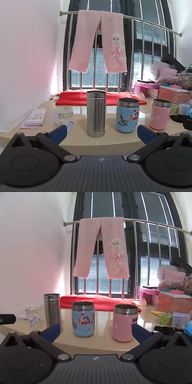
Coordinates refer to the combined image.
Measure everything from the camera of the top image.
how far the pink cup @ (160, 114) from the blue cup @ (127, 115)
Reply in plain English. The distance of the pink cup @ (160, 114) from the blue cup @ (127, 115) is about 0.139 m.
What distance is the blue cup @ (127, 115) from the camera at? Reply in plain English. The scene depth at the blue cup @ (127, 115) is 0.347 m.
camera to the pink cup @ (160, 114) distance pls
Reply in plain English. Looking through the camera, the pink cup @ (160, 114) is about 0.358 m away.
